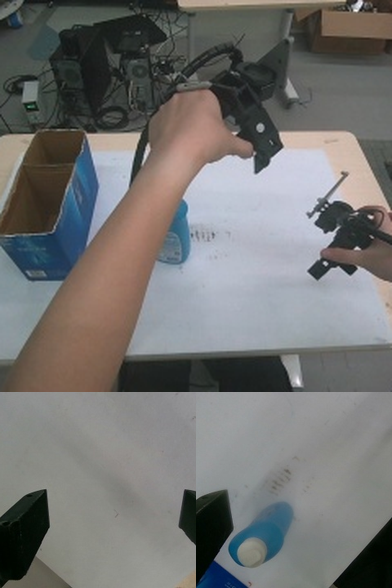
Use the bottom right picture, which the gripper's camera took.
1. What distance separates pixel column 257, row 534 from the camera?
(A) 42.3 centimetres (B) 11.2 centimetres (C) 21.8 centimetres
(C)
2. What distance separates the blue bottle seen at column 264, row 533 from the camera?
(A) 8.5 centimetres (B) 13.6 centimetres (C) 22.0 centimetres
(C)
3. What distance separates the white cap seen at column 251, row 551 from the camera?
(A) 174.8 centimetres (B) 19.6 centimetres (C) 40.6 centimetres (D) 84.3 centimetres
(B)
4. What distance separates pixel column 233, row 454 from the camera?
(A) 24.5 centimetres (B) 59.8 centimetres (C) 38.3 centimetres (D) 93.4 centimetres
(C)
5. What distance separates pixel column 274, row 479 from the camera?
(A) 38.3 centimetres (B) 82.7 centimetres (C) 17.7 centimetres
(A)
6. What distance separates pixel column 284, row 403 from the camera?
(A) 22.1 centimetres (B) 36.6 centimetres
(B)
